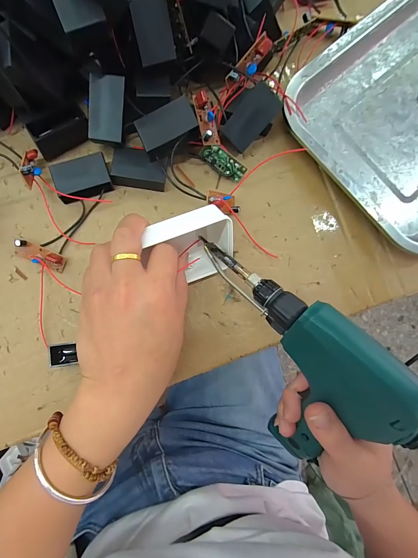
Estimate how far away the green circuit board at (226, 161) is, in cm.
24.5
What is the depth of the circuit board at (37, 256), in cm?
23.2
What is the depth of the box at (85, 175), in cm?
23.7
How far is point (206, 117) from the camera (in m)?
0.225
